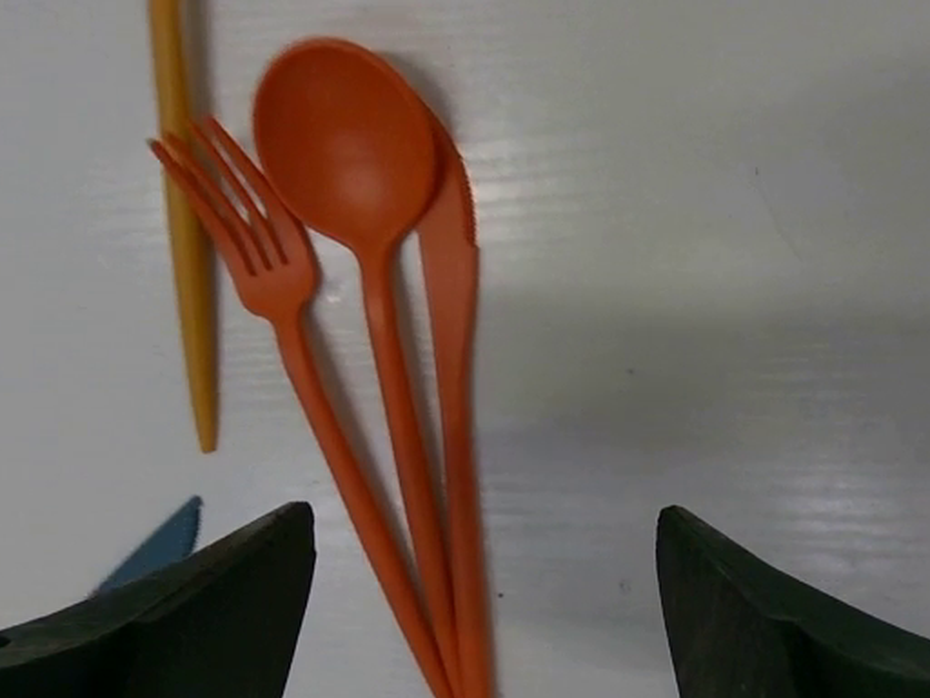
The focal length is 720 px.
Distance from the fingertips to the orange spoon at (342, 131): 9.0 cm.
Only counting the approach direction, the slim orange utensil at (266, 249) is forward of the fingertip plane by 6.6 cm.
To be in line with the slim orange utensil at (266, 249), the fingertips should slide 5.5 cm to the left.
